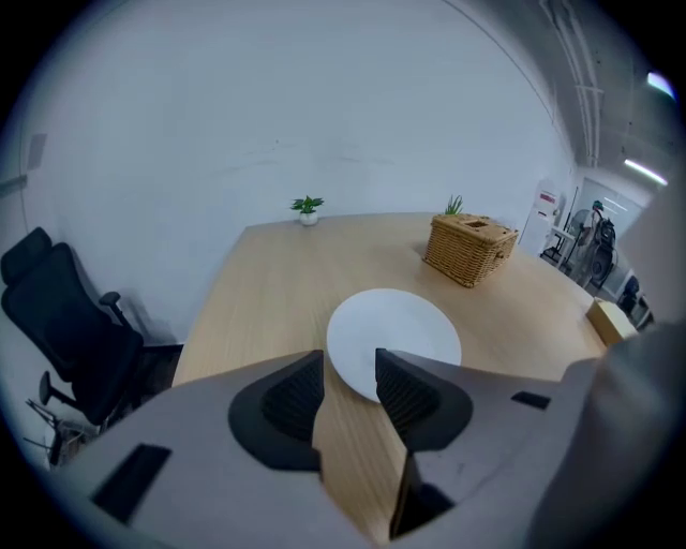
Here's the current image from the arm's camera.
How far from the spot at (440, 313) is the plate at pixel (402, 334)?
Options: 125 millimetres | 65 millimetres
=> 65 millimetres
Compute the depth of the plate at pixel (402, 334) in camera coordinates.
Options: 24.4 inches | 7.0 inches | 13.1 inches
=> 7.0 inches
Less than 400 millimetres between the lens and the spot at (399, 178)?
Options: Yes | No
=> No
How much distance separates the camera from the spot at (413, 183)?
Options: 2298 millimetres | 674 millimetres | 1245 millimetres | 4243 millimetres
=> 674 millimetres
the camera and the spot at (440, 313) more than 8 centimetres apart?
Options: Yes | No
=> Yes
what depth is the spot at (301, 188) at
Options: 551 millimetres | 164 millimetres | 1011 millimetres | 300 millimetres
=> 551 millimetres
